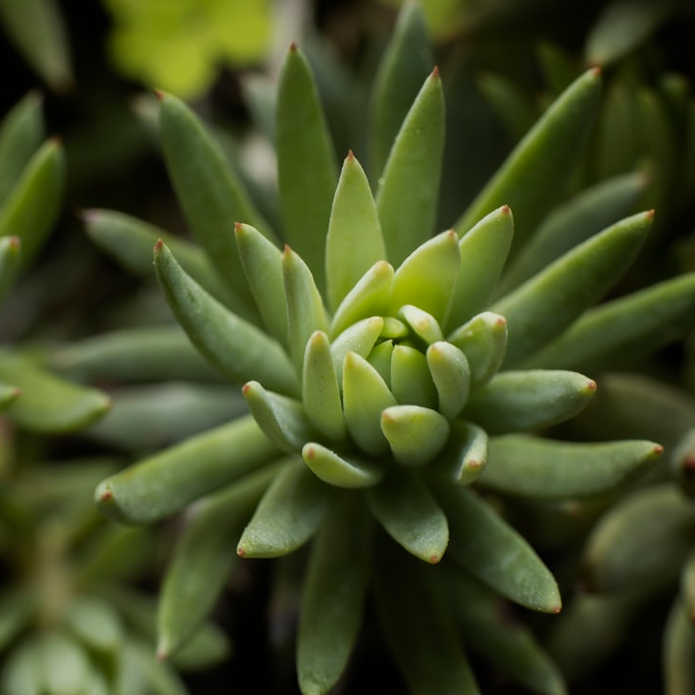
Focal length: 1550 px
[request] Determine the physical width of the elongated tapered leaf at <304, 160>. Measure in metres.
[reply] Roughly 0.006 meters.
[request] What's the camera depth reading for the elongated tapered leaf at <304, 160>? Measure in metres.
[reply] Roughly 0.169 meters.
